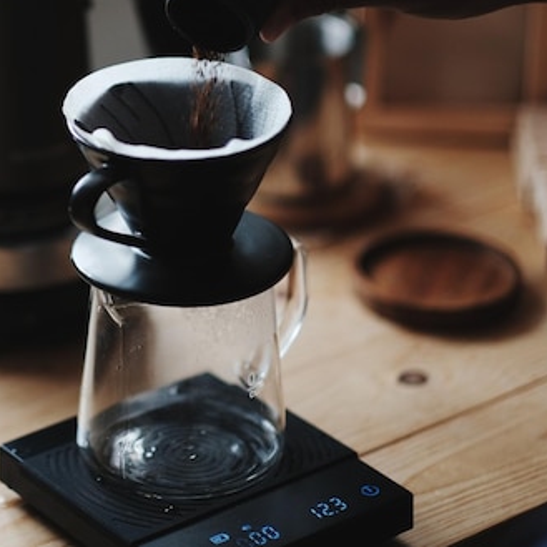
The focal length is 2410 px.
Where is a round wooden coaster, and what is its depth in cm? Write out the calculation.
Location: (438, 280)
Edge pixels: (356, 271), (521, 288)
Span in the image = √((521 - 356)² + (288 - 271)²) = 166 px
True span ≈ 9.8 cm
Depth = focal length × true span / span in the image = 2410 × 9.8 / 166 = 142.3 cm
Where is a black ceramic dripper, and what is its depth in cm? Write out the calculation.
Location: (177, 180)
Edge pixels: (165, 59), (187, 303)
Span in the image = √((187 - 165)² + (303 - 59)²) = 245 px
True span ≈ 11.5 cm
Depth = focal length × true span / span in the image = 2410 × 11.5 / 245 = 113.1 cm
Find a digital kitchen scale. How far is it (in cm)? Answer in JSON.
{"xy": [235, 519], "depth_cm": 114.9}
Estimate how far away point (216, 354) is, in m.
1.238
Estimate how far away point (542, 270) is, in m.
1.443
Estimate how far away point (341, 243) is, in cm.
148.2
